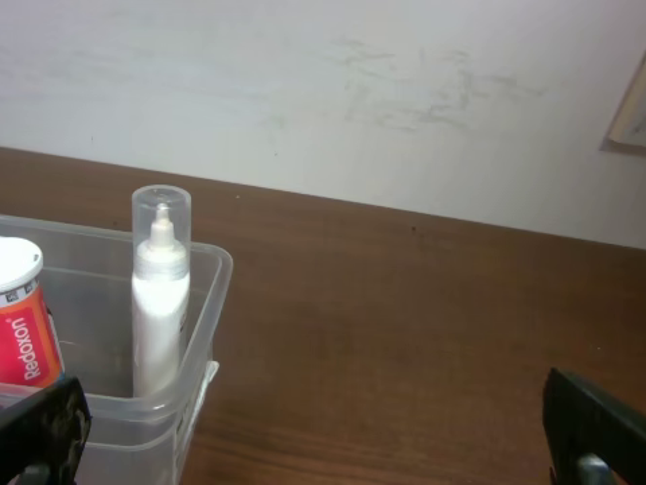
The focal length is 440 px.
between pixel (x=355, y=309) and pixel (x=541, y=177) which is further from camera Pixel (x=541, y=177).
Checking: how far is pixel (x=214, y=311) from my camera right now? Approx. 23.8 centimeters.
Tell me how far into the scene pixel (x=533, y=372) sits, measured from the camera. Approx. 38.0 centimeters.
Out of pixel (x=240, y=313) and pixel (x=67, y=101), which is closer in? Pixel (x=240, y=313).
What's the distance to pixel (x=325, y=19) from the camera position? Approx. 52.2 centimeters.
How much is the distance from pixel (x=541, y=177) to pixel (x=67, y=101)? Approx. 65.8 centimeters.
